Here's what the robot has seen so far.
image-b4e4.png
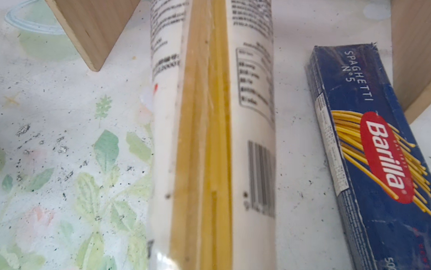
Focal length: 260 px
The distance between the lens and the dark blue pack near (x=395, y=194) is 205 mm.
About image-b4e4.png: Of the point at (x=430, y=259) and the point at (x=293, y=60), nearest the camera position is the point at (x=430, y=259).
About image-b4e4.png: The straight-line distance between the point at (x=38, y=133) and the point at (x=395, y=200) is 385 mm.
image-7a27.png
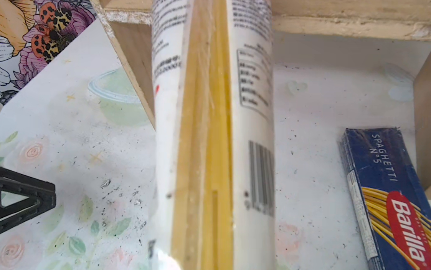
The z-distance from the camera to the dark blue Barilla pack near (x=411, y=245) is 261 mm.
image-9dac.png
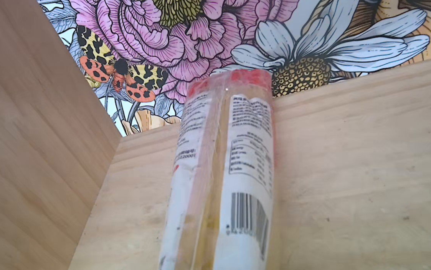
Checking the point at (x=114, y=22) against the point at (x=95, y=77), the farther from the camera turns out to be the point at (x=95, y=77).
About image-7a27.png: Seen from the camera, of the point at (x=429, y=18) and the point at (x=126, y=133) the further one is the point at (x=126, y=133).
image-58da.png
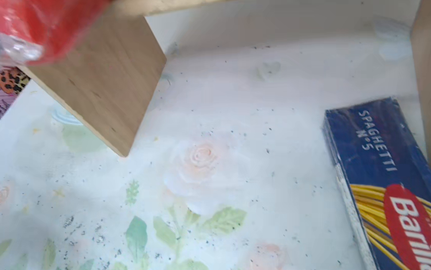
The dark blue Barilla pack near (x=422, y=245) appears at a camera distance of 192 mm.
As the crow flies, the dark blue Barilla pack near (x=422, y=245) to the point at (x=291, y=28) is 330 mm.
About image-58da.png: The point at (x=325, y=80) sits 351 mm from the camera.
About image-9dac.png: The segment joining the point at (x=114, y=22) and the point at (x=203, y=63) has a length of 146 mm.
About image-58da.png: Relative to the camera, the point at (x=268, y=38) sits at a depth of 430 mm.
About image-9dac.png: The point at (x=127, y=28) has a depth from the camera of 400 mm.
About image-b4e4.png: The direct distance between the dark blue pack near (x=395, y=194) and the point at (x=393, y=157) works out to 31 mm.
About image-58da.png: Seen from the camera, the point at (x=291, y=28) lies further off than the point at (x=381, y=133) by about 170 mm.
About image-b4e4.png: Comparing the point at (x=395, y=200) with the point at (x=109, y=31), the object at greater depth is the point at (x=109, y=31).
